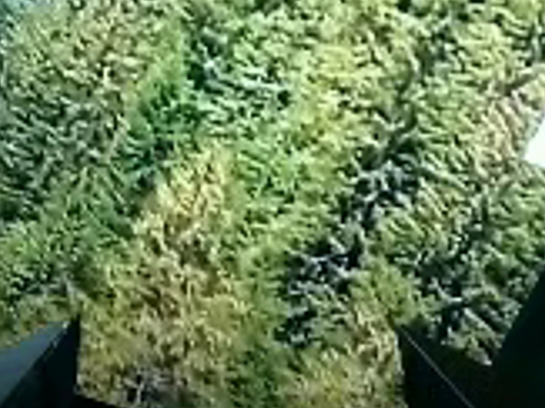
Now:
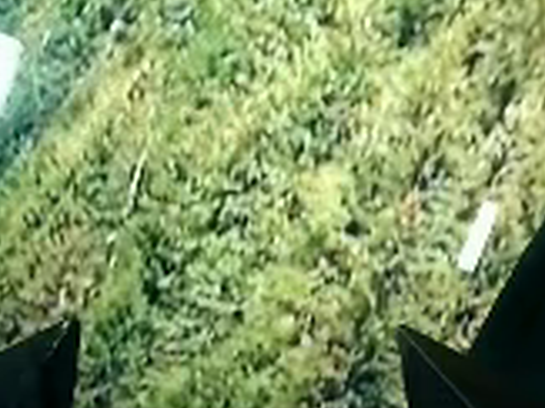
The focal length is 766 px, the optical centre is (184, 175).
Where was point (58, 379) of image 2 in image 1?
on the gripper
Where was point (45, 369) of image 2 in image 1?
on the gripper
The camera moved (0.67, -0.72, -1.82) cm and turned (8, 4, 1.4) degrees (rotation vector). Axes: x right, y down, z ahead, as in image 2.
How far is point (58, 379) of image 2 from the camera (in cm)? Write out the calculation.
Match in image 1: it moves with the camera, so can't triangulate
Depth ~ 17.9 cm
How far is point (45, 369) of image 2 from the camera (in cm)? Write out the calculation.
Match in image 1: it moves with the camera, so can't triangulate
Depth ~ 16.8 cm
